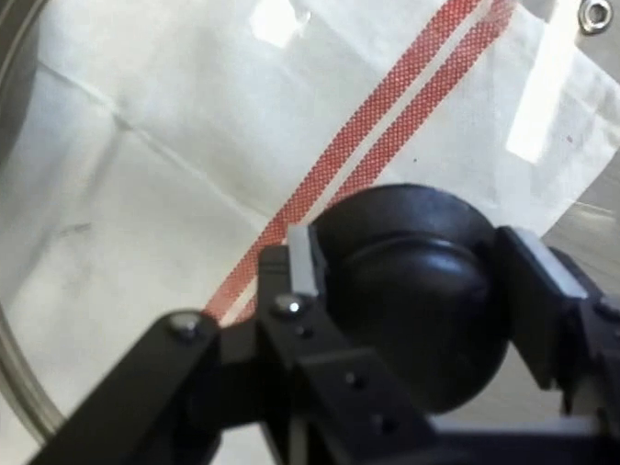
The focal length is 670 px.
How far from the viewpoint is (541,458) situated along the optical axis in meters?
0.094

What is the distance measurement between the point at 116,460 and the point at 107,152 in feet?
0.681

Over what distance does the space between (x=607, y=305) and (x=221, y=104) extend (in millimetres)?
173

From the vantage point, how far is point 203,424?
0.115 m

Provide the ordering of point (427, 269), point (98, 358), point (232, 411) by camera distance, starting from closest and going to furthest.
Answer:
1. point (232, 411)
2. point (427, 269)
3. point (98, 358)

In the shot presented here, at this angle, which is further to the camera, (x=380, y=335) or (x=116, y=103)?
(x=116, y=103)

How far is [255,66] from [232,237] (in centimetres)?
7.3

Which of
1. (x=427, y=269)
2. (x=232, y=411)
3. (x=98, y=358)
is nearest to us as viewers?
(x=232, y=411)

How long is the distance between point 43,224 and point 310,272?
0.192m

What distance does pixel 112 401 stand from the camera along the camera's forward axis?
0.098m

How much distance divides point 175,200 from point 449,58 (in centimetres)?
12.3

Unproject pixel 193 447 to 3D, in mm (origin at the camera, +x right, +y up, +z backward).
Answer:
(-20, -36, -116)

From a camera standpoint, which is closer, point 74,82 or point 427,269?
point 427,269

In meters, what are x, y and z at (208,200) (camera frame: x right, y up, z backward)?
(-0.042, 0.013, -0.278)

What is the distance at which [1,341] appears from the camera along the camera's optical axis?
0.216 meters

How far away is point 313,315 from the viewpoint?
12.3cm

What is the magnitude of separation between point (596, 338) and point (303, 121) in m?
0.166

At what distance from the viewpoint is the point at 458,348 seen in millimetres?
148

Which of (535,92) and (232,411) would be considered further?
(535,92)

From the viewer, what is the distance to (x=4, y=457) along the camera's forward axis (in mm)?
340

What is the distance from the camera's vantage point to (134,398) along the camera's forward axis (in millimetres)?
99

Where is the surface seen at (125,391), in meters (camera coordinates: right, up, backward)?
(-0.027, -0.024, -0.100)

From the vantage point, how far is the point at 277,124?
0.265 meters
